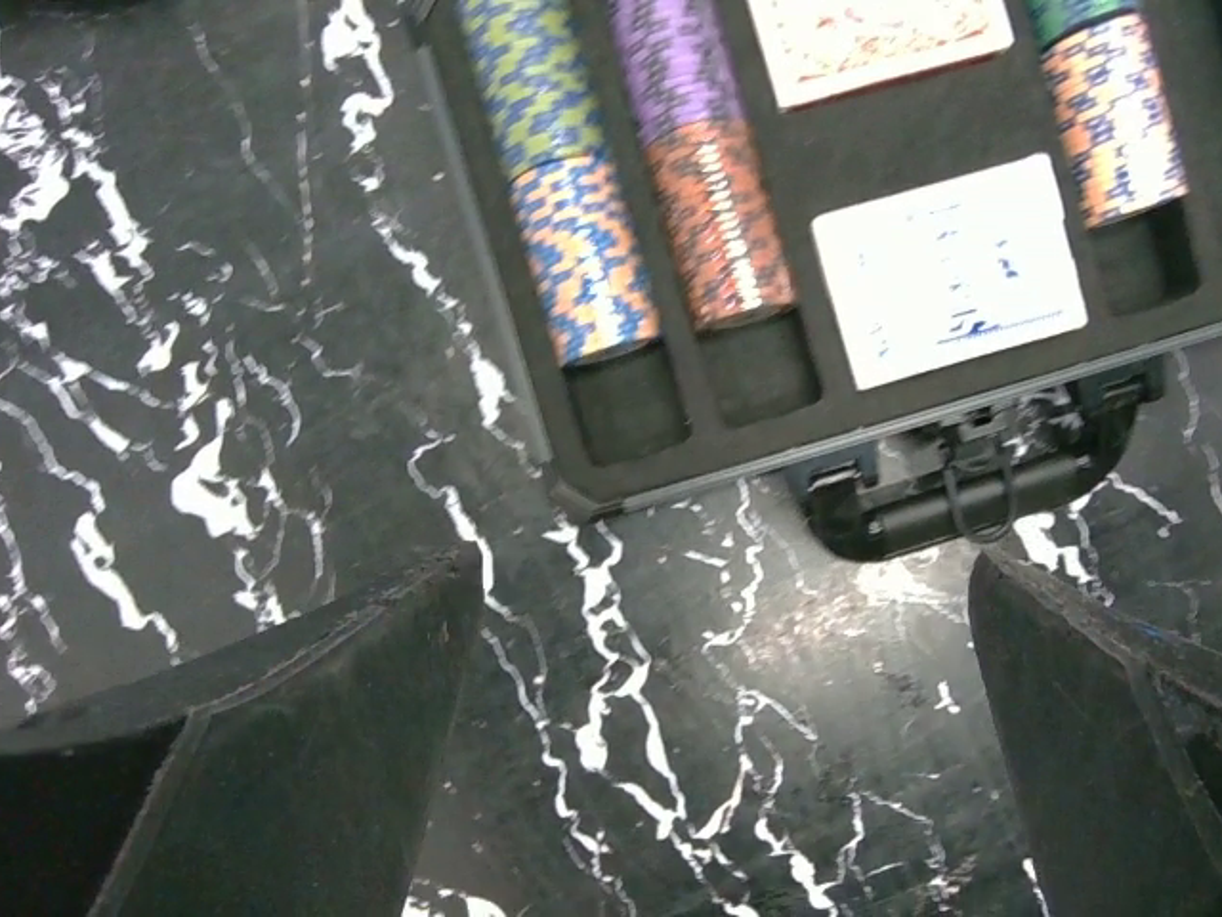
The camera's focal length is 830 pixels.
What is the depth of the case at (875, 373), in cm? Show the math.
Actual size: about 18.5 cm
Edge pixels: (875, 88), (875, 558)
Apparent size = 558 - 88 = 470 px
Distance from the camera = focal length * actual size / apparent size = 830 * 18.5 / 470 = 32.7 cm
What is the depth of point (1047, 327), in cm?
30.8
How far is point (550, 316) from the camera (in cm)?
29.4
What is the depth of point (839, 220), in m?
0.30
